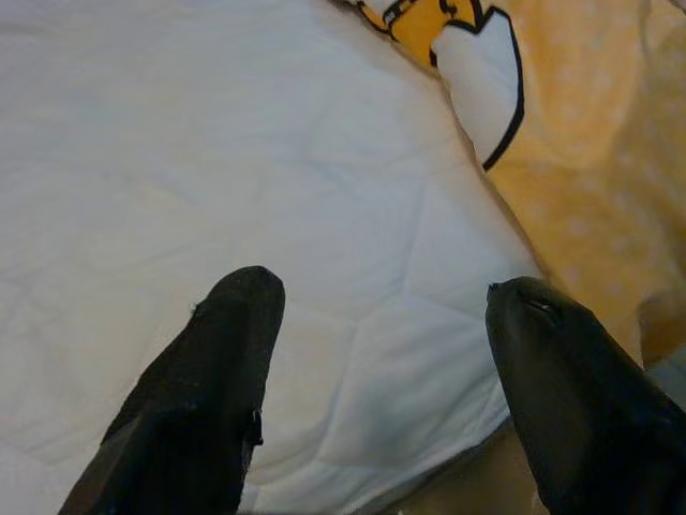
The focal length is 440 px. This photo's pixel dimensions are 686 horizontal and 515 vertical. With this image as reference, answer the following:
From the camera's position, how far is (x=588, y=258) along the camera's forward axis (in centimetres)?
29.5

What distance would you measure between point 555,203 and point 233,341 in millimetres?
276

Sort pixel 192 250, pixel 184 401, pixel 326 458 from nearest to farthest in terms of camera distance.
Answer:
pixel 184 401, pixel 326 458, pixel 192 250

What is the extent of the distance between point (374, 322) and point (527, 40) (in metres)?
0.230

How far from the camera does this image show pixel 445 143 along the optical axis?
1.066 feet

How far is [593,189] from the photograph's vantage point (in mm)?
289

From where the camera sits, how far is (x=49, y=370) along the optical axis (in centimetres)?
27.8

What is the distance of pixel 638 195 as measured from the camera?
0.972 ft

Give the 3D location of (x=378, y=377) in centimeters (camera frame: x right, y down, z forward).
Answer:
(2.0, 7.2, 27.3)

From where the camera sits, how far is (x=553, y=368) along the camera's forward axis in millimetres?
74

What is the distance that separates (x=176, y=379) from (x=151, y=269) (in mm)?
262

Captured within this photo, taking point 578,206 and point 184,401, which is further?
point 578,206

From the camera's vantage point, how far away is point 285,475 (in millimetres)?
264

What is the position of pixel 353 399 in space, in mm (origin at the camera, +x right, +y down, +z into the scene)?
(4, 85, 269)

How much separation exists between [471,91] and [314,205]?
142 millimetres

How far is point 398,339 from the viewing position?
10.90 inches

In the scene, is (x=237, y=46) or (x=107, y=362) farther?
(x=237, y=46)

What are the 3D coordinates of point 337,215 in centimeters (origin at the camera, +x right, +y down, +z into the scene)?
(-0.6, -3.1, 30.8)

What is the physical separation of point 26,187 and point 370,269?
0.294 m

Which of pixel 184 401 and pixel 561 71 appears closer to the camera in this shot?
pixel 184 401

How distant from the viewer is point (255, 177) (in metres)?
0.332

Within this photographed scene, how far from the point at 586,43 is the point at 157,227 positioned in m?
0.329

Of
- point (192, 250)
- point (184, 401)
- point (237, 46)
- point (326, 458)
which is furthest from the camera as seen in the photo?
point (237, 46)
